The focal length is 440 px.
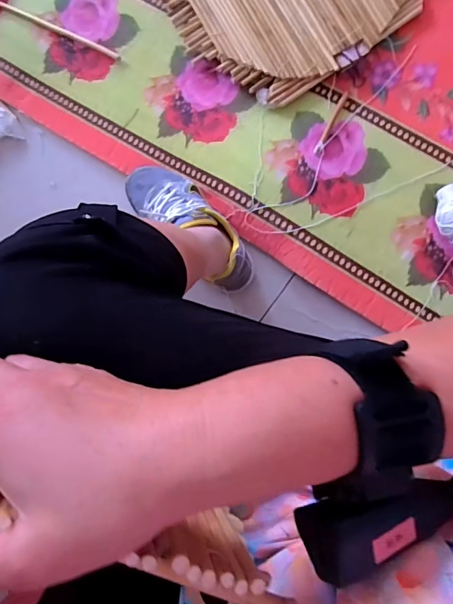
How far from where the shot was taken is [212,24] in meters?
0.695

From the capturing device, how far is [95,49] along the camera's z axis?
73.1cm

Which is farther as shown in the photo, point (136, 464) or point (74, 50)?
point (74, 50)

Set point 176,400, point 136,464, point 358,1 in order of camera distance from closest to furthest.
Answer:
point 136,464 < point 176,400 < point 358,1

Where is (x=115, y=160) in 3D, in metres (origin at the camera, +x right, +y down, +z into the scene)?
(-0.188, -0.236, 0.722)

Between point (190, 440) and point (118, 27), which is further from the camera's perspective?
point (118, 27)

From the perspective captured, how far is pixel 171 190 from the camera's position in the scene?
65.9 cm

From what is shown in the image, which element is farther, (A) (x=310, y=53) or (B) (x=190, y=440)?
(A) (x=310, y=53)

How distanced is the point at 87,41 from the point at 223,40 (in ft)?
0.778

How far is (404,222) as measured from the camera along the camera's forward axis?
69.4 centimetres

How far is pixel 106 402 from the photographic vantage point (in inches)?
7.00

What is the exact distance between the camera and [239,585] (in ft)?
0.645

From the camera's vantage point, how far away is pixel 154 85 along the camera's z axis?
0.723 metres

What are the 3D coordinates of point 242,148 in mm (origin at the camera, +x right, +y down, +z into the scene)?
(24, -240, 690)

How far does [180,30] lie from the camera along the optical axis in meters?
0.711

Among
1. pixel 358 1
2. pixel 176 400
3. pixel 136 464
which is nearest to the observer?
pixel 136 464

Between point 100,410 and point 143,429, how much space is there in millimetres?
22

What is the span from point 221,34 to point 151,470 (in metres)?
0.724

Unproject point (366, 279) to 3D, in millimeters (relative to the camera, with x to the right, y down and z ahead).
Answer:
(212, -34, 683)

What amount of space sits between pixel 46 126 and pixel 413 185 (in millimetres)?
608

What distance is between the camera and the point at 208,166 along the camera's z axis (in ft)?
2.285

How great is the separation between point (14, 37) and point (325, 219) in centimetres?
62.3

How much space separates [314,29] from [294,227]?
1.020 ft
